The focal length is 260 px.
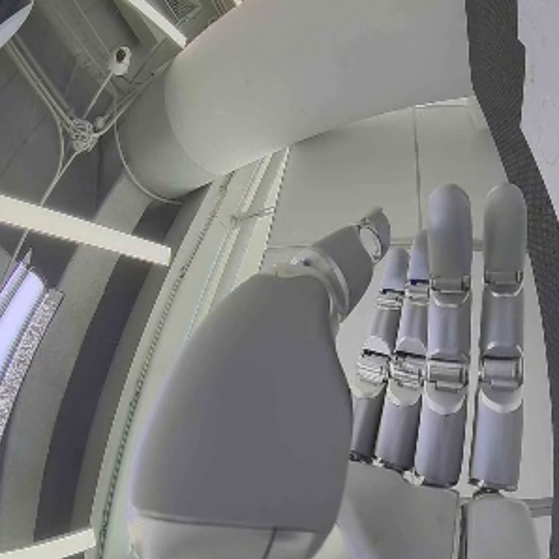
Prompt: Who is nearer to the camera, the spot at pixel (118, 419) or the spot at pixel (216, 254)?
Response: the spot at pixel (118, 419)

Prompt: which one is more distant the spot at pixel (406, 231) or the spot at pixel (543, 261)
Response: the spot at pixel (406, 231)

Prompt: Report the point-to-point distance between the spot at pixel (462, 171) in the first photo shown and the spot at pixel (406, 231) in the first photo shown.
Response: ~0.45 m

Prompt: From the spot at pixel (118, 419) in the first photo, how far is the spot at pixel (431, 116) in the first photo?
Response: ~2.62 m

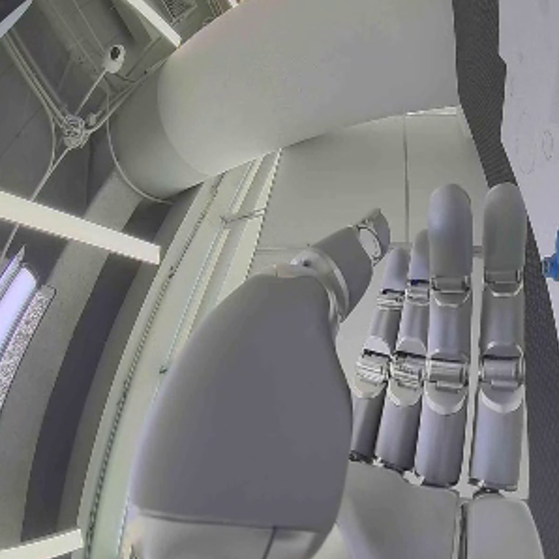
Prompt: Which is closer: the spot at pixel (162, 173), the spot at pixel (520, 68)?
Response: the spot at pixel (520, 68)

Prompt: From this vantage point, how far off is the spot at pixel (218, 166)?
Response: ~1.57 m

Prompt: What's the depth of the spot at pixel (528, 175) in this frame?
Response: ~0.19 m

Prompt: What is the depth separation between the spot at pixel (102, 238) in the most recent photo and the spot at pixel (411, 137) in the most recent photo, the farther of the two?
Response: ~0.21 m

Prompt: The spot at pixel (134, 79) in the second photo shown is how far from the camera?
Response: ~1.75 m

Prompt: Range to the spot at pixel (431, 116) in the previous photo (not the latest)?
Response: ~1.38 m

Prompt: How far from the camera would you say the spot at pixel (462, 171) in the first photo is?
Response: ~1.10 m

